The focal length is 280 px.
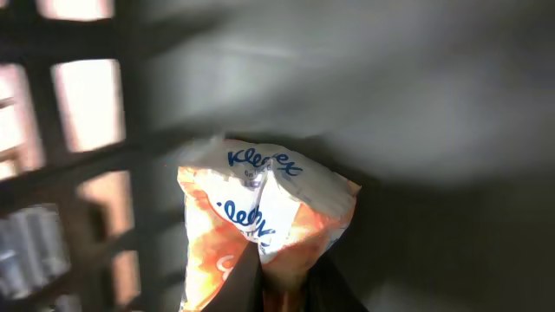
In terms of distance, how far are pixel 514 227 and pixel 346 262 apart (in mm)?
52

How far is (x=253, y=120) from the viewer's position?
9.1 cm

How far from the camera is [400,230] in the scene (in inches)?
3.58

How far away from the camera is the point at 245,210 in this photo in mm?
74

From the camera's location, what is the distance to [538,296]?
3.39 inches

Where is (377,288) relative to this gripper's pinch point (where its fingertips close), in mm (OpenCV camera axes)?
(37, 14, 6)

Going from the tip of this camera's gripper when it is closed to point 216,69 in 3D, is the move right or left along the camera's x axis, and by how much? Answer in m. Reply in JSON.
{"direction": "left", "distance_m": 0.019}

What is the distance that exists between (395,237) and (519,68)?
2.28 inches

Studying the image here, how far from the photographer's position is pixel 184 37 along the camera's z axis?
0.09m

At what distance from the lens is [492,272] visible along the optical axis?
8.7cm

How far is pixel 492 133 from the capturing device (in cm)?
7.4

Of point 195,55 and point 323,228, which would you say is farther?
point 195,55

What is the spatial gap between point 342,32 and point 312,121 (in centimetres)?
2.6

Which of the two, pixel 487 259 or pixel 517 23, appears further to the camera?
pixel 487 259

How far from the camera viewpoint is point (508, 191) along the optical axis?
78 mm

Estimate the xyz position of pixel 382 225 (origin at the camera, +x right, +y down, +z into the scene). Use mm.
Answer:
(34, 23, 92)

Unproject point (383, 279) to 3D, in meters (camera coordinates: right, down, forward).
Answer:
(0.037, 0.044, 0.100)

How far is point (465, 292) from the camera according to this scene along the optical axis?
0.304ft

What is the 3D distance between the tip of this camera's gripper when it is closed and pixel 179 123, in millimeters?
57

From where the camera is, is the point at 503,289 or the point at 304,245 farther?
the point at 503,289

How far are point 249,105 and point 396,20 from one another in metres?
0.05

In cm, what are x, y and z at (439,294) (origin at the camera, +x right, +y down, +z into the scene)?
(5.5, 4.7, 9.5)

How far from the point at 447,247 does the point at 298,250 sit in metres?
0.05

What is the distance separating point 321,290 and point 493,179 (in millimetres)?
57
